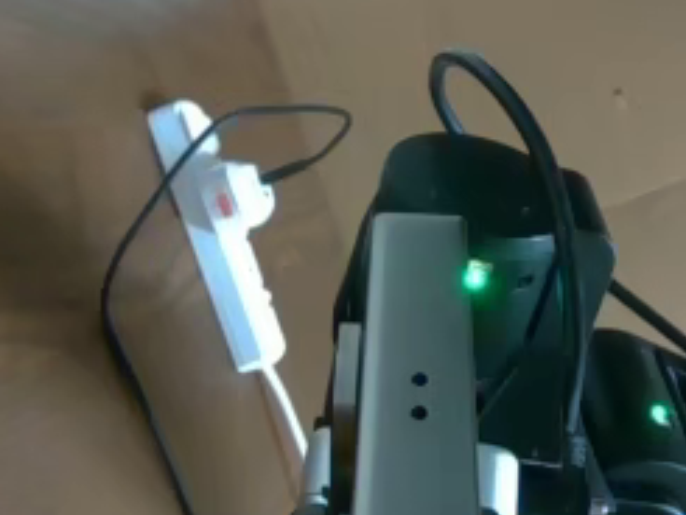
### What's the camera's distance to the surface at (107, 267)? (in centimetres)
56 cm, roughly.

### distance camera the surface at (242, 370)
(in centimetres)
The surface at (242, 370) sits about 69 cm away.

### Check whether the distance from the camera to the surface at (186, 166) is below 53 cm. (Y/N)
N

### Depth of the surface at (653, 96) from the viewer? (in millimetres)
Its depth is about 968 mm.

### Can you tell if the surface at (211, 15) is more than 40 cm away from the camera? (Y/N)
Y

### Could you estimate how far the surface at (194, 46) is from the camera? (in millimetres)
Looks like 842 mm.

